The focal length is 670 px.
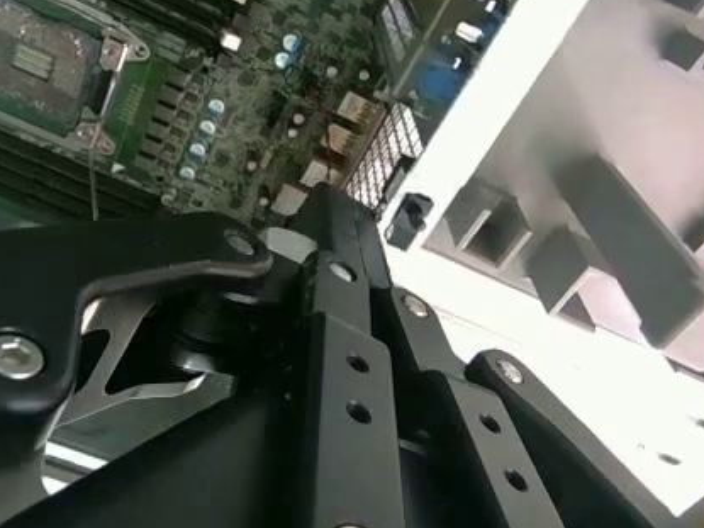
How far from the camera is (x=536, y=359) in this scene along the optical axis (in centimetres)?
46.3

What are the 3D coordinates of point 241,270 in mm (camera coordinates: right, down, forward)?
(-17, 1, 104)

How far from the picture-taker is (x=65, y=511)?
60mm

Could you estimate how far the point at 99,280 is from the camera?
0.085m

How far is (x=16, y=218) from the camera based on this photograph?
36.7cm

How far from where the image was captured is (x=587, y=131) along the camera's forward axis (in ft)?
1.220

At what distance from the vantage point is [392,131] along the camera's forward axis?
28.6 cm

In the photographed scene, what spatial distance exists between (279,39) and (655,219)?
196 millimetres

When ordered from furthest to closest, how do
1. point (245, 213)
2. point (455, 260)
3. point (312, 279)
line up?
point (455, 260)
point (245, 213)
point (312, 279)

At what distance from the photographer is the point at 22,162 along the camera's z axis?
0.348 m

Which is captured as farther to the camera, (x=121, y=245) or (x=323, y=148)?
(x=323, y=148)

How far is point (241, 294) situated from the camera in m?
0.107

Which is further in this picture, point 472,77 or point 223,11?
point 223,11

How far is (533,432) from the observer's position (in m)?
0.110

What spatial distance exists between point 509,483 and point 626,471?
0.094 feet

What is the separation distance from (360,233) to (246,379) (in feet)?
0.166

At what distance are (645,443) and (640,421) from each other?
2.5 centimetres

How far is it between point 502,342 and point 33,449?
0.409 m

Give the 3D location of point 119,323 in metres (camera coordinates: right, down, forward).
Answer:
(-0.033, 0.008, 0.093)

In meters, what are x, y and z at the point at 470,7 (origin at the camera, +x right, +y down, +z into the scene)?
(0.037, -0.080, 0.213)

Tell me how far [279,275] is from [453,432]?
4.2 centimetres

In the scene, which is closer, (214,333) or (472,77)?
(214,333)

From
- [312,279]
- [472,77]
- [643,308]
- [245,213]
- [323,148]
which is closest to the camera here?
[312,279]
